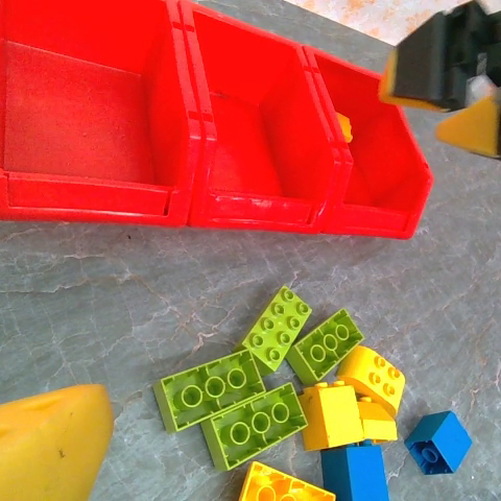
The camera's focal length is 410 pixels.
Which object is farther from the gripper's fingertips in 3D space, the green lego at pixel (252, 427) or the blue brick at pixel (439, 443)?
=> blue brick
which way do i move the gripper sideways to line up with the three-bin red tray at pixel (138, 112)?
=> left
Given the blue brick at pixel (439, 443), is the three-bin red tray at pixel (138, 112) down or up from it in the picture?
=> up
